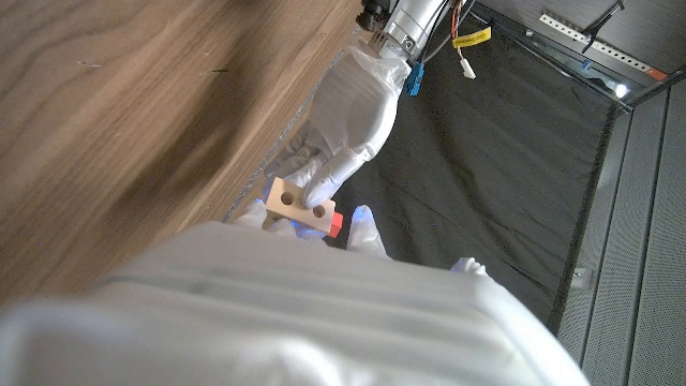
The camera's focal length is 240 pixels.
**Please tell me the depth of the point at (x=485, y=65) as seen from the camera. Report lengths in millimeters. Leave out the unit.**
887

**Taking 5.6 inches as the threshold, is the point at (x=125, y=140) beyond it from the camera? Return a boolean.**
true

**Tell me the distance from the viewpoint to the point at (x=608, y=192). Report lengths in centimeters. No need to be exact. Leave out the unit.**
141

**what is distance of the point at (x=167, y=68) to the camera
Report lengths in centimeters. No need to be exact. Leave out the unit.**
21

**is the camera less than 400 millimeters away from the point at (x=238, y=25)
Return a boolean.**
true

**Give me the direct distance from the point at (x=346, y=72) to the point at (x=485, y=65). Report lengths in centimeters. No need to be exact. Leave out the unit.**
90

